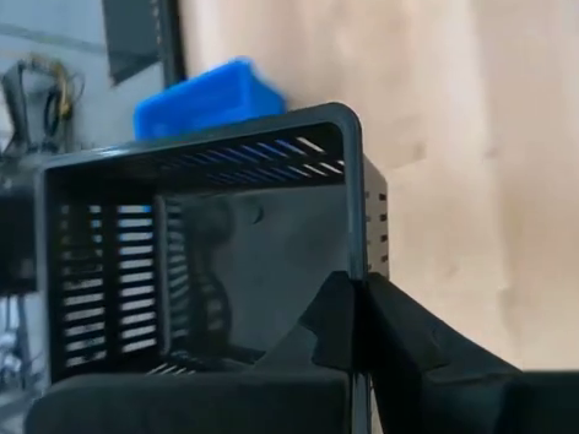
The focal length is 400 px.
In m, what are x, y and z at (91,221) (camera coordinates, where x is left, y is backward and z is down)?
(0.084, -0.178, 0.002)

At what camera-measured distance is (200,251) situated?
19.0 centimetres

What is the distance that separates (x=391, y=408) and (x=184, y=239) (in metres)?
0.138

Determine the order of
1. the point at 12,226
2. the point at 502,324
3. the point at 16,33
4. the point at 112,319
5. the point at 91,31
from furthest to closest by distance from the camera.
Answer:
the point at 16,33 > the point at 91,31 > the point at 12,226 > the point at 502,324 > the point at 112,319

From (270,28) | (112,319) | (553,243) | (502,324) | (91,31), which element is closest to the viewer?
(112,319)

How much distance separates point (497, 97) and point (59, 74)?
263.2 centimetres

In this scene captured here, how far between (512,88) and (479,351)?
245mm

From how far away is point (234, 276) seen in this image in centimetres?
18.1

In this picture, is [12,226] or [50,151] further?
[50,151]

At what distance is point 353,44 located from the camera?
0.321 meters

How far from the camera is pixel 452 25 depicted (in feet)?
0.888

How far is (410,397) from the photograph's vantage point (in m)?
0.066

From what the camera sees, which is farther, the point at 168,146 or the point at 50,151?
the point at 50,151

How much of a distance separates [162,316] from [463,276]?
198 mm

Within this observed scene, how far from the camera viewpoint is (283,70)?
1.208ft

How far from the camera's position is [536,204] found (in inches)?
9.46

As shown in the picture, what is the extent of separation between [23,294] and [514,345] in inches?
89.60

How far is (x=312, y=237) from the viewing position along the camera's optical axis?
0.159 metres

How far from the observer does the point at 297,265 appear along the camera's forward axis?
0.164m

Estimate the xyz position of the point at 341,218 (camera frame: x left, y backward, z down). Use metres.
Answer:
(-0.020, -0.151, 0.001)

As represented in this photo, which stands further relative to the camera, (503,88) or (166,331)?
(503,88)

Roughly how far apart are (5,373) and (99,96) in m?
1.632

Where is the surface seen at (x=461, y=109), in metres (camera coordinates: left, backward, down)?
(-0.121, -0.269, -0.075)
